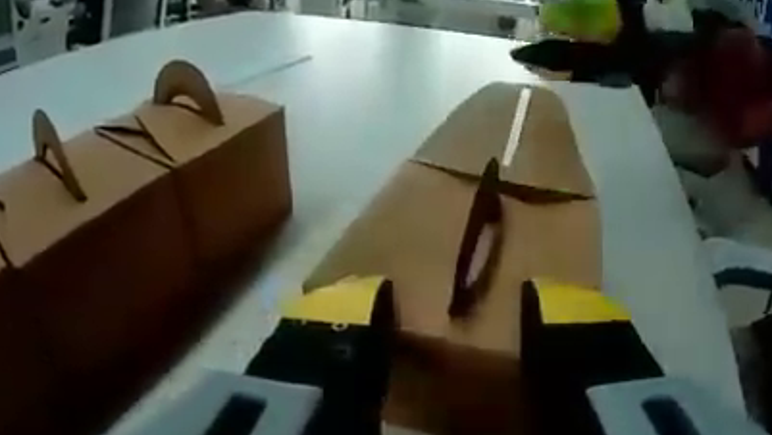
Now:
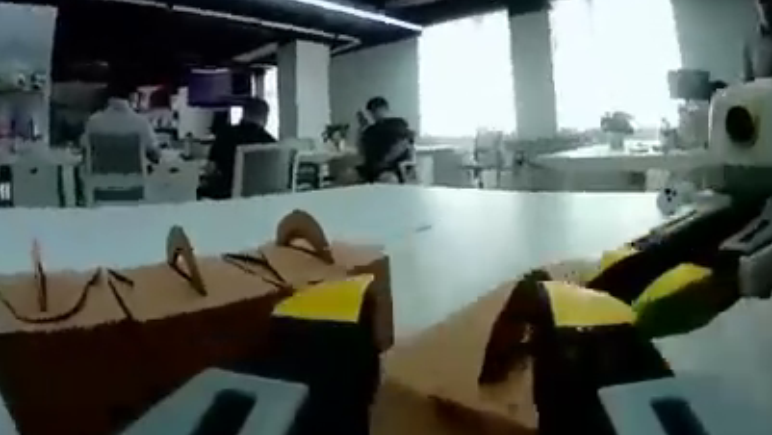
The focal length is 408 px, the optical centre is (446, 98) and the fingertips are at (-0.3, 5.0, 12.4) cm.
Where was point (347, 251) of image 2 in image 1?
[236, 105]
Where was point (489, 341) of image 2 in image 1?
[456, 274]
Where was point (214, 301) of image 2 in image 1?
[95, 208]
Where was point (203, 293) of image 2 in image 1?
[80, 197]
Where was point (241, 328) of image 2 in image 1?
[133, 233]
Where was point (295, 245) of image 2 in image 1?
[176, 102]
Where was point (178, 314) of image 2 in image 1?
[57, 240]
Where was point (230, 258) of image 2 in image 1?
[103, 132]
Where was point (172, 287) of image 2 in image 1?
[44, 195]
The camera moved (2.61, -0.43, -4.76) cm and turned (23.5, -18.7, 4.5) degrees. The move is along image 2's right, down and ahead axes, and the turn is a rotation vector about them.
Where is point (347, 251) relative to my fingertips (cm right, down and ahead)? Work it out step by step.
Same point in image 1: (236, 105)
Lens distortion: too large to triangulate
Depth ≈ 28.9 cm
Right of the camera ≈ -7.6 cm
Down from the camera ≈ 11.7 cm
Offset = (right, down, depth) − fingertips = (-7.6, 11.7, 28.9) − (-0.3, 5.0, 12.4) = (-7.3, 6.7, 16.5) cm
Between the fingers? no
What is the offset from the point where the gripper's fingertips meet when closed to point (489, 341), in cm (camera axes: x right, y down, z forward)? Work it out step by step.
Same point in image 1: (456, 274)
Lens distortion: too large to triangulate
Depth ≈ 13.5 cm
Right of the camera ≈ 1.6 cm
Down from the camera ≈ 9.3 cm
Offset = (right, down, depth) − fingertips = (1.6, 9.3, 13.5) − (-0.3, 5.0, 12.4) = (1.9, 4.3, 1.1) cm
Between the fingers? no
